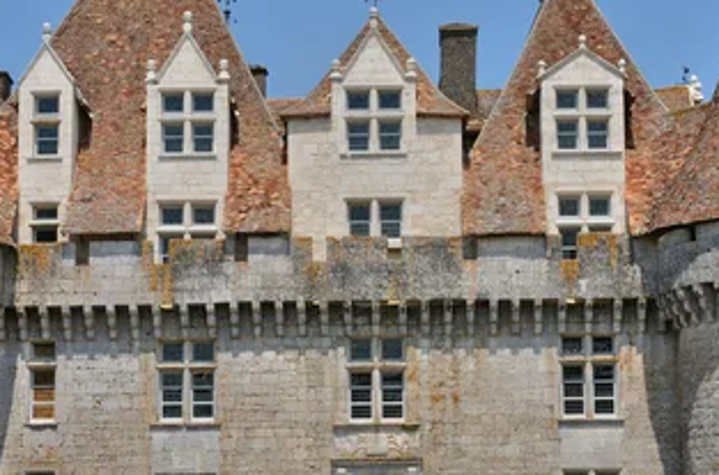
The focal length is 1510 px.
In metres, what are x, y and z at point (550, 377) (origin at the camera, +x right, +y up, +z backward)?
(4.26, -3.13, -33.57)

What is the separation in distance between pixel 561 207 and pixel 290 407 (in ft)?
25.3

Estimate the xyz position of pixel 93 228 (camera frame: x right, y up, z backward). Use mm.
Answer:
(-6046, 204, -34322)

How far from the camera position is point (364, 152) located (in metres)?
34.7

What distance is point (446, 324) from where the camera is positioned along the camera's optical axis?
3375cm

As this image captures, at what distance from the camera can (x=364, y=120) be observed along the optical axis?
115ft

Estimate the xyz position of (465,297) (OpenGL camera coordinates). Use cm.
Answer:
(235, -133, -3353)

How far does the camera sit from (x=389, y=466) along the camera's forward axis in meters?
33.3

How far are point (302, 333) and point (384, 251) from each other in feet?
8.65

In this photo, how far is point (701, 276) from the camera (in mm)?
31953

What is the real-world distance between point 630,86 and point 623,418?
27.6 ft

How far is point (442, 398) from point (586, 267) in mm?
4381

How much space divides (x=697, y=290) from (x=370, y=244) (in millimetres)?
7285

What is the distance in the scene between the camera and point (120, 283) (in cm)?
3412

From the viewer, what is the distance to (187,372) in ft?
111

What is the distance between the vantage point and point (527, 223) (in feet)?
111

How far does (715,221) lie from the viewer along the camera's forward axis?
3210 cm

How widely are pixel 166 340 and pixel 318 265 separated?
386 centimetres
